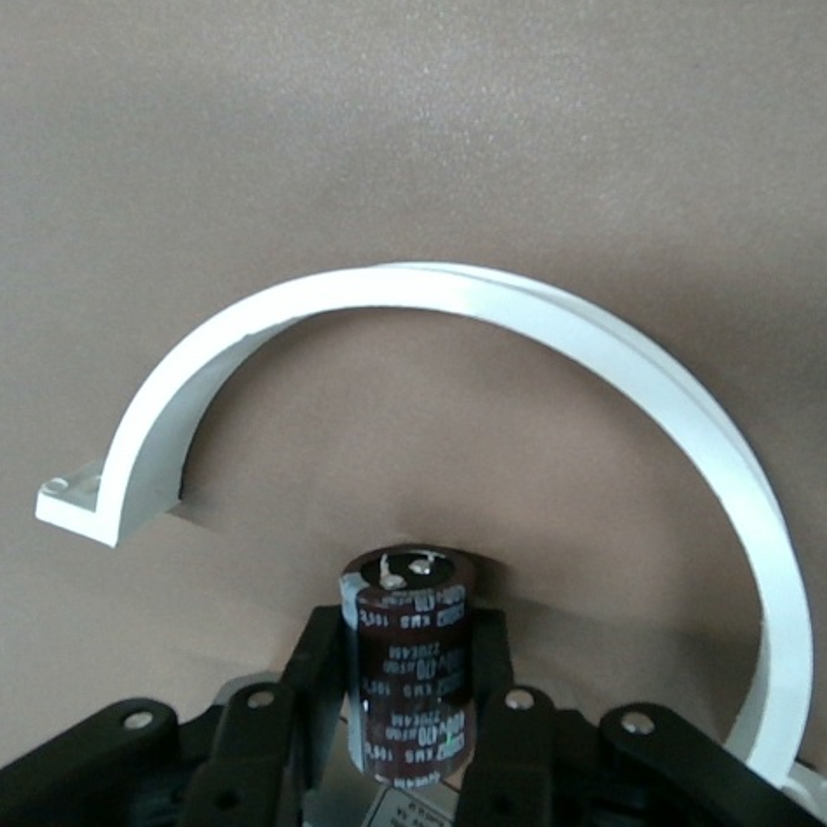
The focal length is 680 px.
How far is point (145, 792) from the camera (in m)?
0.105
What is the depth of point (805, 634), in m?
0.122
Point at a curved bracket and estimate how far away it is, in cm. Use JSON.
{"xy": [464, 297], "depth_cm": 12.1}
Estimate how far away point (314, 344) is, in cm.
16.0
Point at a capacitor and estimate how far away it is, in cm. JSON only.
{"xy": [409, 662], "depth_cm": 14.4}
